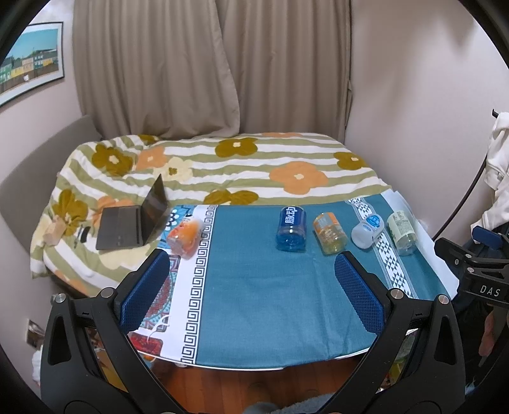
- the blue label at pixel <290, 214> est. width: 4.5 cm
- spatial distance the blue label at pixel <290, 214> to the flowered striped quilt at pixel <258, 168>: 62.3 cm
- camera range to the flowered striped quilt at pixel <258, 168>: 101.4 cm
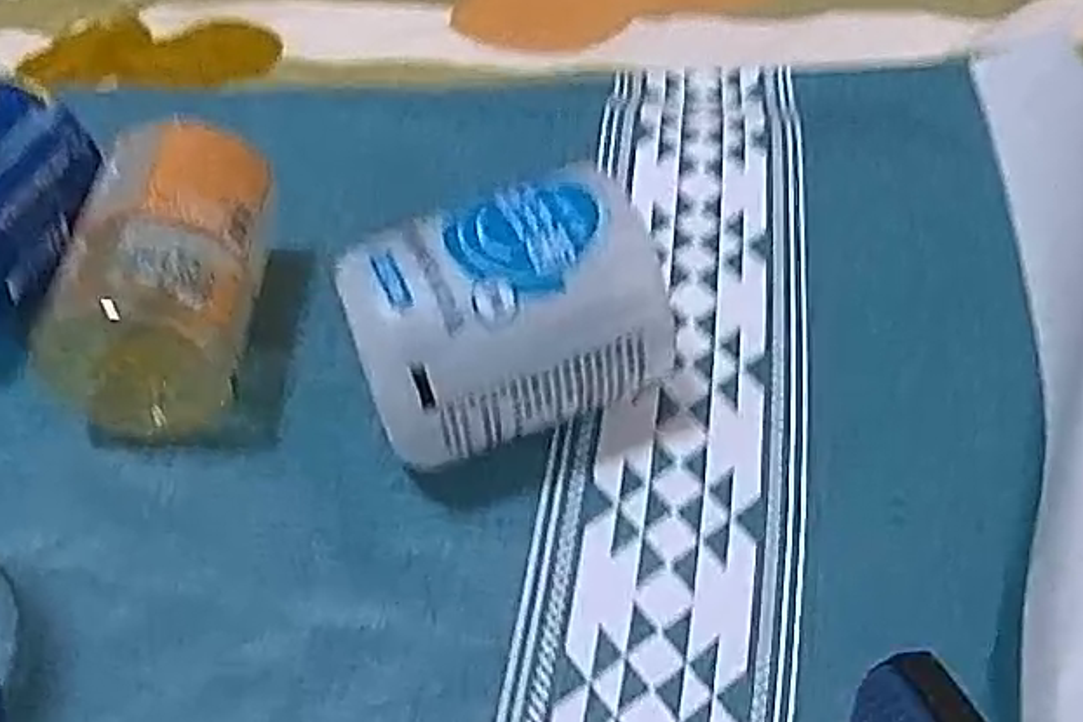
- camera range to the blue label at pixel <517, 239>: 25.9 cm
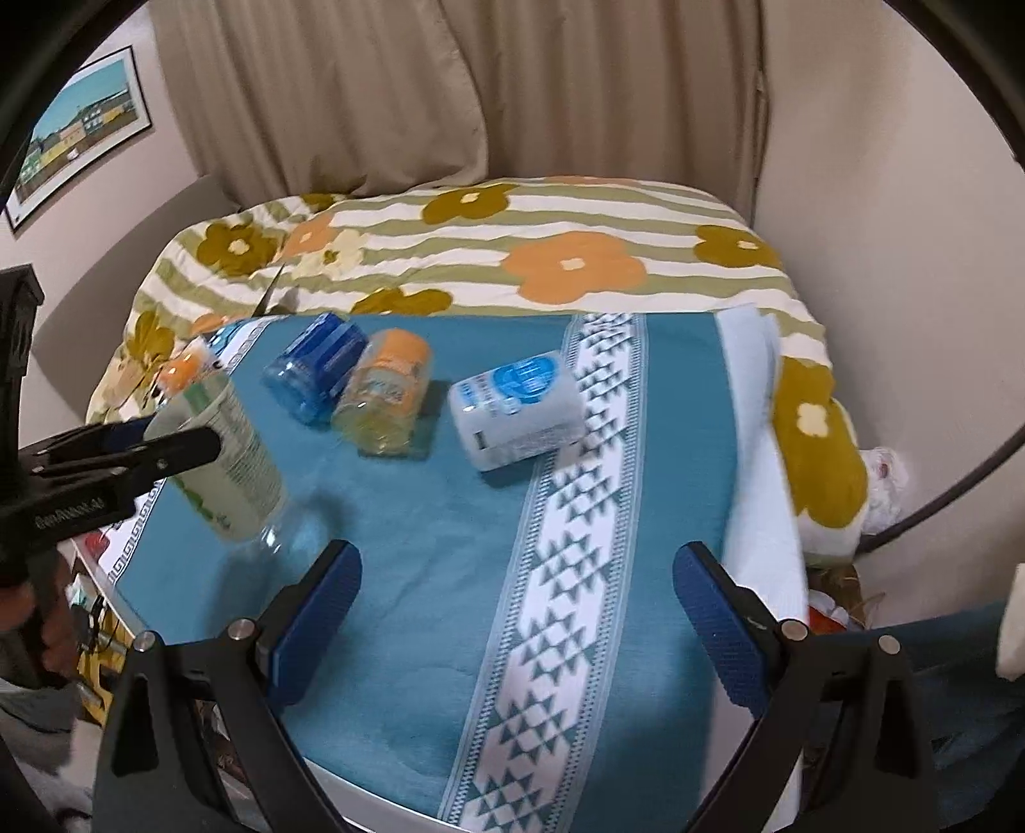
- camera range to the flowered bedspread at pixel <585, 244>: 76.2 cm
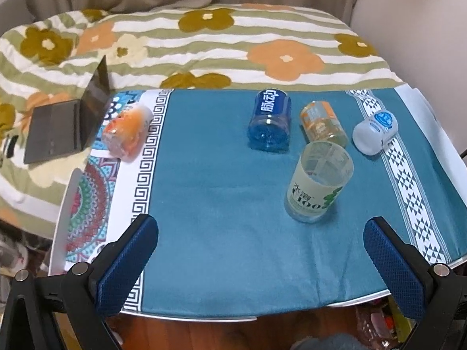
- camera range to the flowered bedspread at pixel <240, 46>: 90.4 cm
